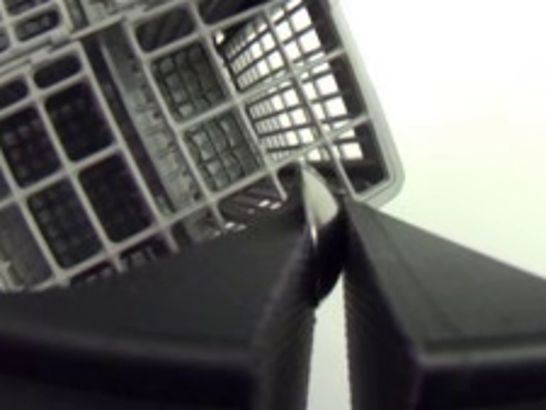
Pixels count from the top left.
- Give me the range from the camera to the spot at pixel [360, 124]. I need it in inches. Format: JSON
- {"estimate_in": 5.9}
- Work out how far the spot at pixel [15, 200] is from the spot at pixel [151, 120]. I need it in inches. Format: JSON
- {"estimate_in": 1.5}
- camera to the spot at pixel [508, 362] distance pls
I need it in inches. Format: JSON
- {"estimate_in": 1.4}
